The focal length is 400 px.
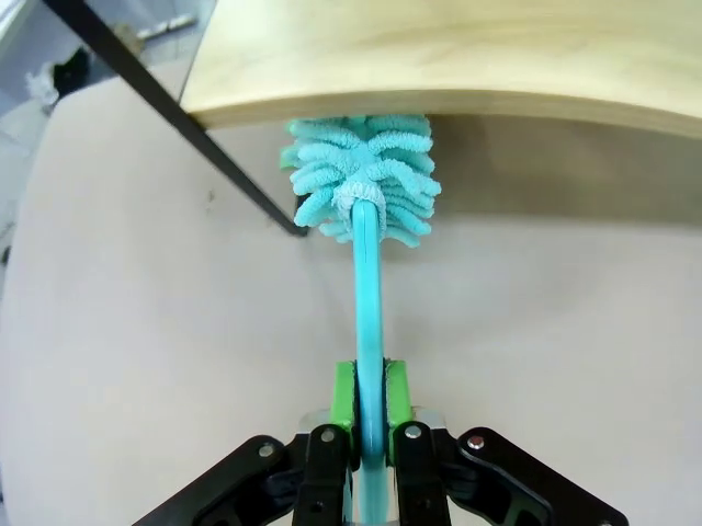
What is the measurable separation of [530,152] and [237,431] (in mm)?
301

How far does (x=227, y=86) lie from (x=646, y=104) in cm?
15.2

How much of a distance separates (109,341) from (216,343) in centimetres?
11.6

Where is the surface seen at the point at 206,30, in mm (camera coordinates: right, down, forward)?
(-66, -106, 144)

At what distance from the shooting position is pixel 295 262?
0.936ft

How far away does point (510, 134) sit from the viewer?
11.03 inches

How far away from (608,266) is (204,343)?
303mm

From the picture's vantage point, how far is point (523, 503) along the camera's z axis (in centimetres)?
7.9

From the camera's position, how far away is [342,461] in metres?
0.09

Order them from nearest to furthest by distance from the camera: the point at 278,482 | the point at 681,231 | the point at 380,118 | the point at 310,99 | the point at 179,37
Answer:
the point at 278,482
the point at 310,99
the point at 380,118
the point at 681,231
the point at 179,37

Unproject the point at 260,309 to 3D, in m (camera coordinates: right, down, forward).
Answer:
(-0.070, 0.028, 0.282)

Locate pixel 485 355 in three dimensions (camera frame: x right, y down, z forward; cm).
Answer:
(8.5, 5.6, 24.9)

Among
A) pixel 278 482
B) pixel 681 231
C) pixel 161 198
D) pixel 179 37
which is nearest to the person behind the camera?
pixel 278 482

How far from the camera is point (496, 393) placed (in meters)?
0.24

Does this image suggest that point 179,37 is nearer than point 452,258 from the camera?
No

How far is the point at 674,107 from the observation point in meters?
0.10

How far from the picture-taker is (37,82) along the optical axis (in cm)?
102.7

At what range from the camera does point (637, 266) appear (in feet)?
0.79

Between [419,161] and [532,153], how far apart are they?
0.534 ft

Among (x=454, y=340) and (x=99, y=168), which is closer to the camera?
(x=454, y=340)

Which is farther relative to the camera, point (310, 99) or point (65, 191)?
point (65, 191)

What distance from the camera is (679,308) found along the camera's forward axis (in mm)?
227
